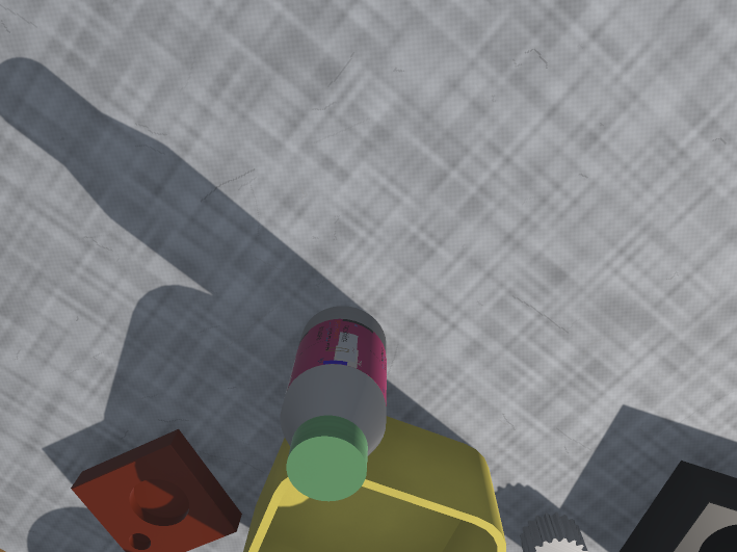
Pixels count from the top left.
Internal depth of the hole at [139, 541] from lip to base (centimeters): 0.6
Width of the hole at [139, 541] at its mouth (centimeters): 1.3
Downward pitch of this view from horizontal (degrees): 68
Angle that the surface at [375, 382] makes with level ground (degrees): 90
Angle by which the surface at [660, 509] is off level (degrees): 90
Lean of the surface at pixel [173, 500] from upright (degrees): 90
